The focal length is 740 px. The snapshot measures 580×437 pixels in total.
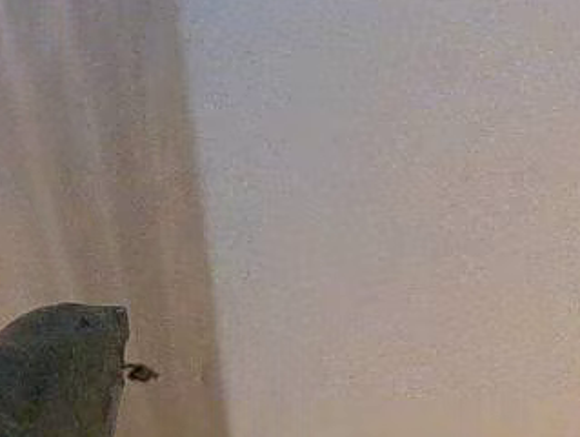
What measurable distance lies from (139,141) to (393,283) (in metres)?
0.236

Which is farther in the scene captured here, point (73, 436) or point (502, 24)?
point (502, 24)

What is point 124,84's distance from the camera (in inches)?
20.43

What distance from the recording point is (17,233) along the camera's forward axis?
0.584 metres

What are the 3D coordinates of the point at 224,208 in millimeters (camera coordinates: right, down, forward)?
(-33, -5, 383)

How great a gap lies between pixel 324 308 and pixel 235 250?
0.060 m

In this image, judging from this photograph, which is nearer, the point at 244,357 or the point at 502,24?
the point at 502,24

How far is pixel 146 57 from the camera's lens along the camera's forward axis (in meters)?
0.508

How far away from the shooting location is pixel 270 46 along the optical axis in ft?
1.113

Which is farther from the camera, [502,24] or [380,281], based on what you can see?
[380,281]

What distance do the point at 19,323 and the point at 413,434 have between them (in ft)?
1.289

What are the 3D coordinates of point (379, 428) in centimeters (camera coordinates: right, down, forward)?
(5.5, 13.0, 44.8)

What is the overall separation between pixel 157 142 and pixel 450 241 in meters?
0.247

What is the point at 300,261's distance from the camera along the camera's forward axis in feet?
1.297

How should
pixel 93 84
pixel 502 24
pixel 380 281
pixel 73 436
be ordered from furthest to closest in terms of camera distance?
pixel 93 84 > pixel 380 281 > pixel 502 24 > pixel 73 436

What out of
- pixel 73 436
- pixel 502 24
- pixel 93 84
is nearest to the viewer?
pixel 73 436

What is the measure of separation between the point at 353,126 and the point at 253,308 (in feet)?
0.398

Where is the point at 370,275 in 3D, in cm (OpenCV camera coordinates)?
(4.4, 3.1, 39.7)

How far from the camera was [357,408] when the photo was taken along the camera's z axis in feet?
1.448

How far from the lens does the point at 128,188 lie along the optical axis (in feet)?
1.836

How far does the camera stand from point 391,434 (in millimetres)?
448

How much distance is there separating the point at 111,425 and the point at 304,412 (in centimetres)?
36.2

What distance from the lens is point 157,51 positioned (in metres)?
0.505
